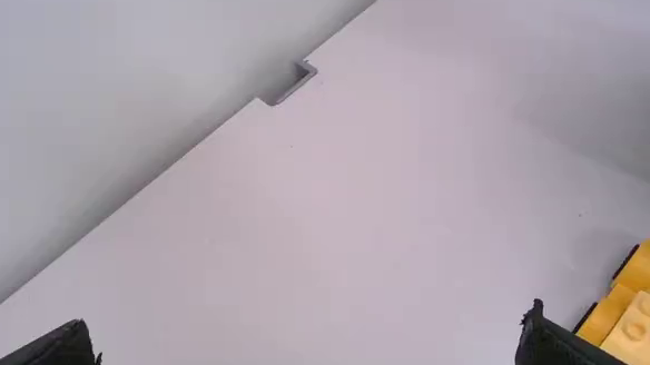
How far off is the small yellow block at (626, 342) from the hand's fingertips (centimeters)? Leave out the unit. 21.7
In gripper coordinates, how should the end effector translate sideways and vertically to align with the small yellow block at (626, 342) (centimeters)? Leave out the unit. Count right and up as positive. (16.8, -10.0)
